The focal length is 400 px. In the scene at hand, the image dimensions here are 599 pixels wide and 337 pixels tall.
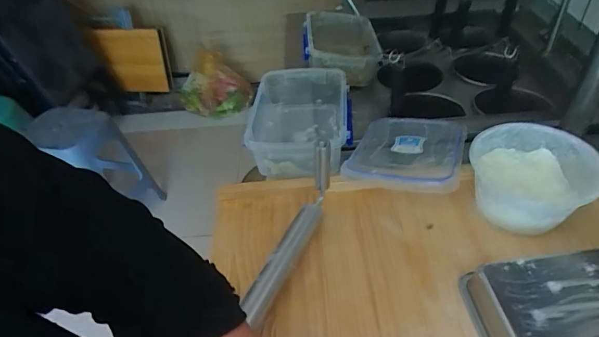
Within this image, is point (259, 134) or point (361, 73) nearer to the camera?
point (259, 134)

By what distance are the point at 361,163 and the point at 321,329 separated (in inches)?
11.05

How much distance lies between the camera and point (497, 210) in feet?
1.77

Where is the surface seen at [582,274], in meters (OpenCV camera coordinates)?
(0.331, 0.124, 0.455)

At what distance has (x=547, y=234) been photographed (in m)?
0.55

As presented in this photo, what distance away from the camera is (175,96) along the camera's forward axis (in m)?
2.44

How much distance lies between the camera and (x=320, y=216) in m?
0.58

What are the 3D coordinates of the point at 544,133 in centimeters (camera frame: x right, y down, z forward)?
(36.9, -5.3, 59.3)

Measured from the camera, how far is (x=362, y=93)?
98.7 cm

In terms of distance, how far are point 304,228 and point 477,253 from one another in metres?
0.24

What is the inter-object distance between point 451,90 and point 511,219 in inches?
22.97

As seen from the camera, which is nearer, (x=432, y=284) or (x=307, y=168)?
(x=432, y=284)

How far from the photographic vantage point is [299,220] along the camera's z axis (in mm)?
560

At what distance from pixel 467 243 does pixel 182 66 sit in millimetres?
2189

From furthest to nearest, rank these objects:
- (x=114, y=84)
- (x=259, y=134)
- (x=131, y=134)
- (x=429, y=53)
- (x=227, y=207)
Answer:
(x=131, y=134), (x=114, y=84), (x=429, y=53), (x=259, y=134), (x=227, y=207)

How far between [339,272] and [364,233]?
2.90 inches

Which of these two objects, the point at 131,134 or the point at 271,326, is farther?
the point at 131,134

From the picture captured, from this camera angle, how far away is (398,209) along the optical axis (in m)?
0.60

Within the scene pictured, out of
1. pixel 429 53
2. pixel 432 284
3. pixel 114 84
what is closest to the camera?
pixel 432 284

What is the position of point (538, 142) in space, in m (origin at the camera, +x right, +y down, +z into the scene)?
(0.364, -0.039, 0.600)

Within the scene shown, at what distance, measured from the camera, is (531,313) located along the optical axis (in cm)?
42.3

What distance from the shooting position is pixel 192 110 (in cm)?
234.8

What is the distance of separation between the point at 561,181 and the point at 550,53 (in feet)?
2.19
